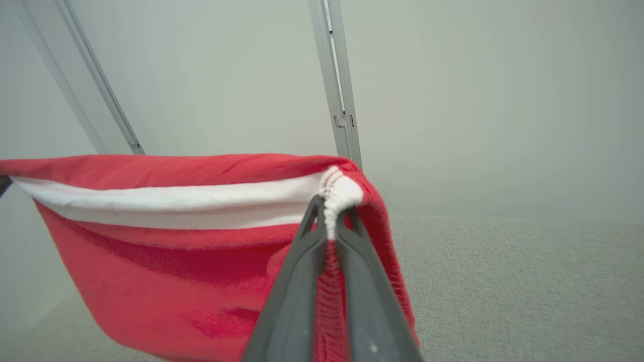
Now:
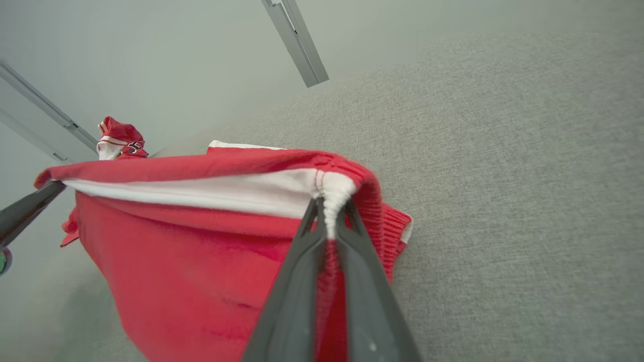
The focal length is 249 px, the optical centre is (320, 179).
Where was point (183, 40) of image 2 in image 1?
[258, 124]
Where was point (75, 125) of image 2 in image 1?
[138, 145]
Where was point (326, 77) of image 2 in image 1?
hidden
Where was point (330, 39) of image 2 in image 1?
[376, 165]
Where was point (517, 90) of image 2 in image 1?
[508, 331]
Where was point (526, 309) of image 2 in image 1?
out of view
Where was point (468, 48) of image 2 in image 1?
[483, 260]
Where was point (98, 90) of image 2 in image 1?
[172, 130]
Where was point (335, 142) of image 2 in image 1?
hidden
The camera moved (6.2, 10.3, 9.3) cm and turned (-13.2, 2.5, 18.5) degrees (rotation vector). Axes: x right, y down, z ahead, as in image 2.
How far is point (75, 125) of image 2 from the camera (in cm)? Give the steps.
Match in image 1: (138, 145)
Lens distortion: too large to triangulate
Depth by eye ≈ 99.8 cm
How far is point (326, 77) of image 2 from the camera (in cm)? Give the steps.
Match in image 1: hidden, so can't triangulate
Depth by eye ≈ 71.3 cm
